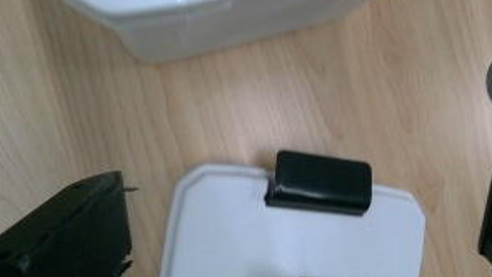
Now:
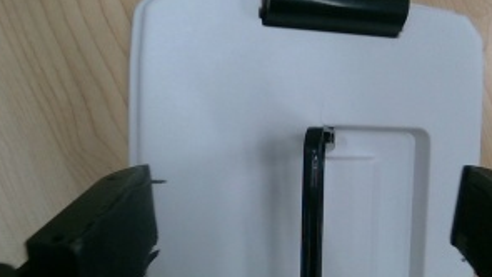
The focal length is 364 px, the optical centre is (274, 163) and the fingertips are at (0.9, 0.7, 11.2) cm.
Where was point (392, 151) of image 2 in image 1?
out of view
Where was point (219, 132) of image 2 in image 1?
out of view
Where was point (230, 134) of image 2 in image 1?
out of view
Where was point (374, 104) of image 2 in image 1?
[339, 262]
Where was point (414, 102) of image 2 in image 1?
[369, 262]
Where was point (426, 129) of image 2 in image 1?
out of view
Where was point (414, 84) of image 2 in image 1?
[371, 249]
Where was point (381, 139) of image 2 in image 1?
out of view
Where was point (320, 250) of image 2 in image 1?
out of view
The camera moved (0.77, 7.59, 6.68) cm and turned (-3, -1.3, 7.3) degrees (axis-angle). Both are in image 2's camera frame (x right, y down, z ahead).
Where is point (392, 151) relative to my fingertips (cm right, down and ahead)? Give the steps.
Match in image 1: out of view, so can't triangulate
Depth by eye ≈ 18.5 cm
Right of the camera = (x − centre x) × depth / focal length = (392 − 274) × 18.5 / 364 = 6.0 cm
Down from the camera = (y − centre y) × depth / focal length = (151 − 163) × 18.5 / 364 = -0.6 cm
From the fingertips = (right, down, depth) − fingertips = (6.0, -0.6, 18.5) − (0.9, 0.7, 11.2) = (5.1, -1.3, 7.3) cm
Is that point where the fingertips would close? no
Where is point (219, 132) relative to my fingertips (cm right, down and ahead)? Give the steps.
Match in image 1: out of view, so can't triangulate
Depth by eye ≈ 15.9 cm
Right of the camera = (x − centre x) × depth / focal length = (219 − 274) × 15.9 / 364 = -2.4 cm
Down from the camera = (y − centre y) × depth / focal length = (132 − 163) × 15.9 / 364 = -1.4 cm
From the fingertips = (right, down, depth) − fingertips = (-2.4, -1.4, 15.9) − (0.9, 0.7, 11.2) = (-3.3, -2.1, 4.7) cm
Is that point where the fingertips would close? no
